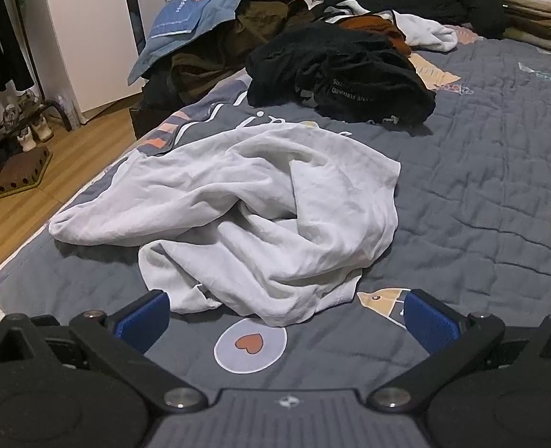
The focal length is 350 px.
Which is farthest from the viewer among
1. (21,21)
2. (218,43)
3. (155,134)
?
(21,21)

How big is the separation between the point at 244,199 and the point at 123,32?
1.647 m

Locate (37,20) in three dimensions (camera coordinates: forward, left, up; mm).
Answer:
(1337, 1273, 1046)

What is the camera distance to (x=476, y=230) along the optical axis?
42.8 centimetres

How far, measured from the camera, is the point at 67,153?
1.575 metres

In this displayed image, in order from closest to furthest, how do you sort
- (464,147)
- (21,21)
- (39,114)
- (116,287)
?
(116,287) → (464,147) → (21,21) → (39,114)

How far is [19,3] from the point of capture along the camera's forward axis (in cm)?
126.7

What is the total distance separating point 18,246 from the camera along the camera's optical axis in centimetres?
114.9

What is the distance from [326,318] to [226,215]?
0.176 metres

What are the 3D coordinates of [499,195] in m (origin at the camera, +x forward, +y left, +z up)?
(0.471, -0.344, 0.040)

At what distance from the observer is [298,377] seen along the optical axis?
1.052 ft

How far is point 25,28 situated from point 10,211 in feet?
3.491

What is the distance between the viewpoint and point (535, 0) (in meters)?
0.931

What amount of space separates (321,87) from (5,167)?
1717 millimetres

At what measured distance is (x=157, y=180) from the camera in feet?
1.441

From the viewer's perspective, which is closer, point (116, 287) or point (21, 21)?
point (116, 287)

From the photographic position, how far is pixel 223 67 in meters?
1.017

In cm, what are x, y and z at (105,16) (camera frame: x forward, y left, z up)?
(142.8, 86.9, 102.9)

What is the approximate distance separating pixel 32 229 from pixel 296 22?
1.307 m

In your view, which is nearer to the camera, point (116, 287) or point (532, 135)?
point (116, 287)

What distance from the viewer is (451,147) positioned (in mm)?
561

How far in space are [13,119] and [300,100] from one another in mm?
1763

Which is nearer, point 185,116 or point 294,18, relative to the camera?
point 185,116
